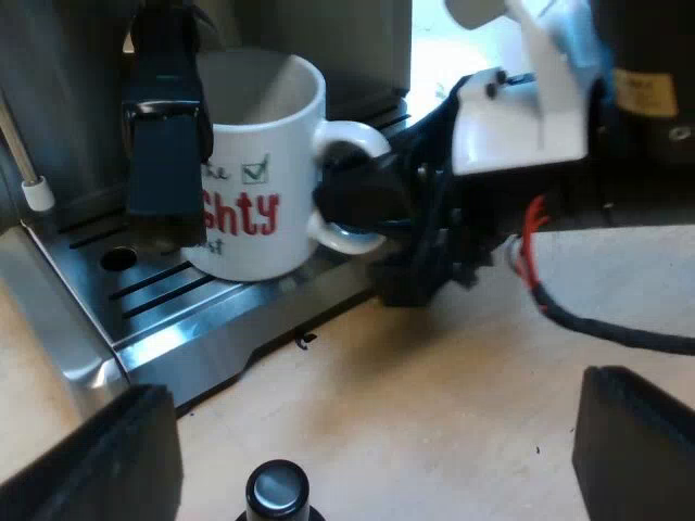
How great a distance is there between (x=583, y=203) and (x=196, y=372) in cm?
20.3

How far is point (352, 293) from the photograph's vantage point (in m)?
0.391

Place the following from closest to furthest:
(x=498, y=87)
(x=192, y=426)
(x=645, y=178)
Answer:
(x=645, y=178), (x=498, y=87), (x=192, y=426)

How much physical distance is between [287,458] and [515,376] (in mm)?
143

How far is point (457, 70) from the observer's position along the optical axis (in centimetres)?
66.0

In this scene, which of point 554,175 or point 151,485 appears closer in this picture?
point 151,485

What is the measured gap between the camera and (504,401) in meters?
0.376

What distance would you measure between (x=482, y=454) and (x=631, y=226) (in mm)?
154

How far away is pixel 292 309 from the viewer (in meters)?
0.363

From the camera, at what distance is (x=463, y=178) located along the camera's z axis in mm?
259

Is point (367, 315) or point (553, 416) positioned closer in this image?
point (553, 416)

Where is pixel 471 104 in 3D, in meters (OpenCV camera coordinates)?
(0.045, -0.068, 0.259)

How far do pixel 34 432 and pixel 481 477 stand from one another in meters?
0.230

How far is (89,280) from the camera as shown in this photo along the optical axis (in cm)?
34.2

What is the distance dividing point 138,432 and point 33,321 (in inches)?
10.32

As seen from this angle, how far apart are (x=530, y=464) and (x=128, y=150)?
25.7cm

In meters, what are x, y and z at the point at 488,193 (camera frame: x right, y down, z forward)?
(0.052, -0.033, 0.262)

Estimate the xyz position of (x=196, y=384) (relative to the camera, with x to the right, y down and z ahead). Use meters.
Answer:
(-0.082, 0.055, 0.339)

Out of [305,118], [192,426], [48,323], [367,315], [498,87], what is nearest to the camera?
[498,87]

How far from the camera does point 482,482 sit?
33.9 centimetres

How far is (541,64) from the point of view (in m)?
0.233

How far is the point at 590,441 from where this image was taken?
11.4 centimetres
